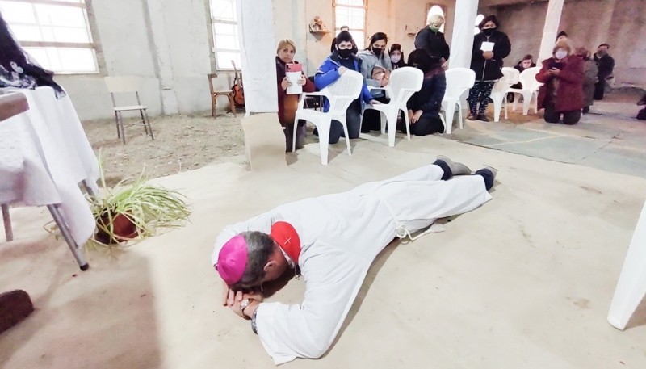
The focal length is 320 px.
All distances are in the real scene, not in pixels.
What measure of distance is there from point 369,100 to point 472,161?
1352 mm

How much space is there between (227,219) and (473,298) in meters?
1.31

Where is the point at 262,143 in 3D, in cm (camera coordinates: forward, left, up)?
(264, 50, 34)

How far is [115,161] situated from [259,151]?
150 cm

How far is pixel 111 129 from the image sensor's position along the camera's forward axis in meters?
4.51

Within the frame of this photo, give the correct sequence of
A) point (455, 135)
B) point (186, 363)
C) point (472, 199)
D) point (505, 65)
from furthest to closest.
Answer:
point (505, 65) → point (455, 135) → point (472, 199) → point (186, 363)

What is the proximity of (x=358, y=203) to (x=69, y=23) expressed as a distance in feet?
18.4

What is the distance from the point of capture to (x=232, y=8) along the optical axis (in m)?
6.08

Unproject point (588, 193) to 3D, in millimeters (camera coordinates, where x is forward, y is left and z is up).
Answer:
(2164, -1783, -60)

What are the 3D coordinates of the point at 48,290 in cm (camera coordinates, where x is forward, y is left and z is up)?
(133, 114, -44)

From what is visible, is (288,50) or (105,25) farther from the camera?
(105,25)

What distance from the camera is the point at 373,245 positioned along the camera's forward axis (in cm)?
134

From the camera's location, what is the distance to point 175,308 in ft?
4.04

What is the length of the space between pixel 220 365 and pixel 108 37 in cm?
569

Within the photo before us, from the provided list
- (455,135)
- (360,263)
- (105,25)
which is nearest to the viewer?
(360,263)

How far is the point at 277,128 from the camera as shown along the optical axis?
270 centimetres

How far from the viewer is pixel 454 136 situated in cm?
385

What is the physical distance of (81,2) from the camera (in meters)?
4.68

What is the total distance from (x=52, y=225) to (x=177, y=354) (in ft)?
4.40

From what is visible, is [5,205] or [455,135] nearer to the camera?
[5,205]

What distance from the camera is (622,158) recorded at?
9.55 ft

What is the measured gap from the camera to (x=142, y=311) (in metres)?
1.22

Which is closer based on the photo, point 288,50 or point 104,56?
point 288,50
